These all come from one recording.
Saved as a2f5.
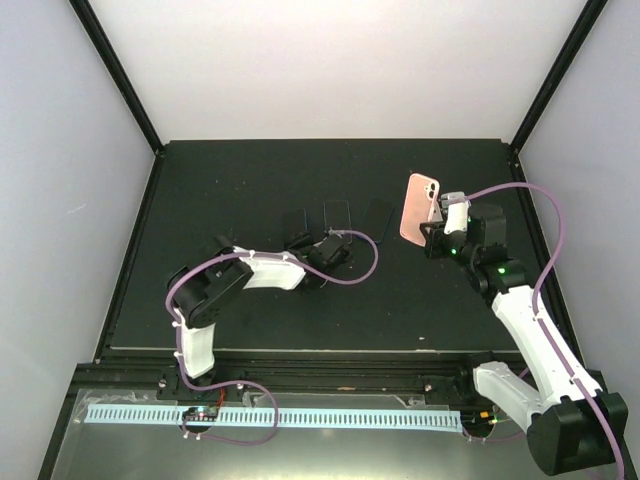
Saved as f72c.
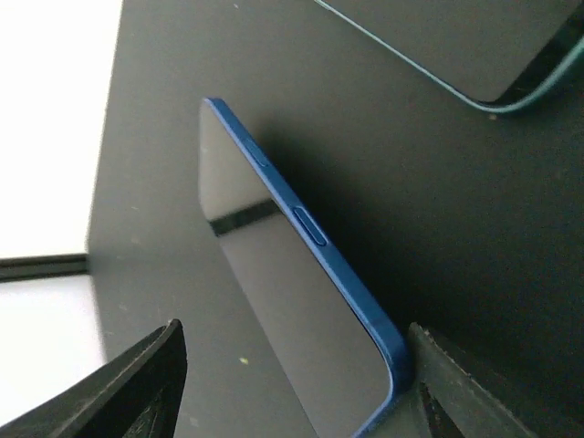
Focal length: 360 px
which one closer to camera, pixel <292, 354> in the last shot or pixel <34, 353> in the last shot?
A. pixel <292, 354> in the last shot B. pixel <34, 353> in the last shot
A
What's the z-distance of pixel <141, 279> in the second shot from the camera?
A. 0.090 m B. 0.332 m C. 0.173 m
B
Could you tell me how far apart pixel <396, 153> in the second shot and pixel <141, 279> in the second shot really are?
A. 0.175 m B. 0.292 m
B
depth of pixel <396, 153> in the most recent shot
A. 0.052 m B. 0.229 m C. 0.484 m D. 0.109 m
D
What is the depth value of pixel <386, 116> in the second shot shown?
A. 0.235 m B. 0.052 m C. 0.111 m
C
